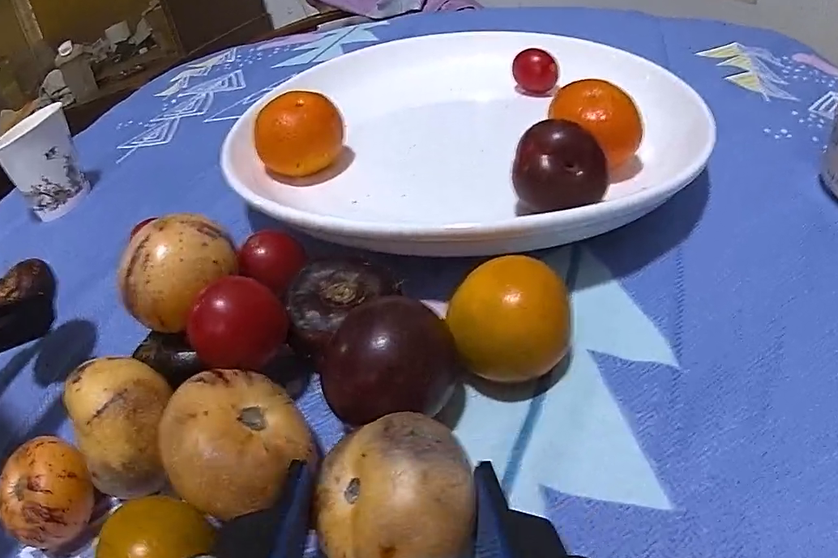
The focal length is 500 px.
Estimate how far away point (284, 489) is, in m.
0.107
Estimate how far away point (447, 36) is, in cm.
31.5
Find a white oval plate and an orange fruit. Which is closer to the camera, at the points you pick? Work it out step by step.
White oval plate: at (437, 117), depth ≈ 28.1 cm
Orange fruit: at (509, 314), depth ≈ 13.4 cm
Comparison: 13.4 < 28.1
Closer to the camera: orange fruit
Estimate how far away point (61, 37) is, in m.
1.207
